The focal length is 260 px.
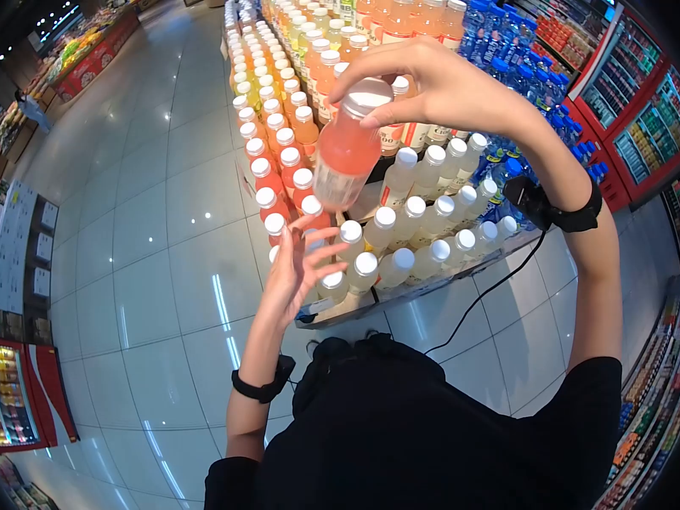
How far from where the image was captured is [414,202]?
485 millimetres

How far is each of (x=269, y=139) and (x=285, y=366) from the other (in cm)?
56.9

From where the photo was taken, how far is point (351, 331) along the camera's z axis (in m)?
1.376

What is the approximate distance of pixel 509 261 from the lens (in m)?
1.658

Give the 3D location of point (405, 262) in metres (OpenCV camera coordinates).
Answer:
(0.118, 0.014, 0.460)

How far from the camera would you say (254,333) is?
302 millimetres

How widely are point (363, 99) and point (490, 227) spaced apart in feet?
1.426

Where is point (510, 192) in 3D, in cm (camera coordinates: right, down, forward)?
(16.9, -6.1, 21.3)

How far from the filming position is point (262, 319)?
30.0 cm

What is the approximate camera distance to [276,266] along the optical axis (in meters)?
0.304

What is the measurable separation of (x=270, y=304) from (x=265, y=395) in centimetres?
14.5

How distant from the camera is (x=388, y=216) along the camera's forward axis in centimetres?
47.9

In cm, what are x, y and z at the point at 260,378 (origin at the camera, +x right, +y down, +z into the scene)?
(-10.6, 16.7, 31.4)

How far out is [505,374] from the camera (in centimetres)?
135.7

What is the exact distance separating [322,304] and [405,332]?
1.155 m

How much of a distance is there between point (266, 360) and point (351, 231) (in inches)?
10.40

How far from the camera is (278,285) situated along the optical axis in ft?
0.985

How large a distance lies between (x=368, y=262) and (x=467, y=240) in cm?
20.6
